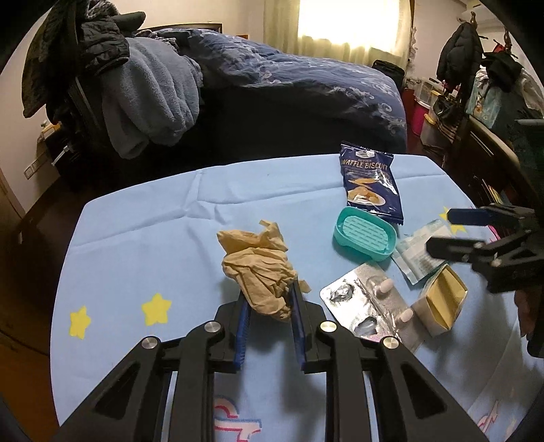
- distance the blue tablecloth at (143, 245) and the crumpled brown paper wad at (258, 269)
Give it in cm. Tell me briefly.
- Best guess: 11.2 cm.
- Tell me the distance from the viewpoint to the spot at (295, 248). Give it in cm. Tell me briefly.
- The depth is 15.8 cm.
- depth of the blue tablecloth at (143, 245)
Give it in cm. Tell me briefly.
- The blue tablecloth at (143, 245) sits about 15.5 cm away.
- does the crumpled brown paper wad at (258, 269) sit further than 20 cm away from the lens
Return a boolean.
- False
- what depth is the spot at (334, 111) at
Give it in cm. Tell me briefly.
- The depth is 46.6 cm.
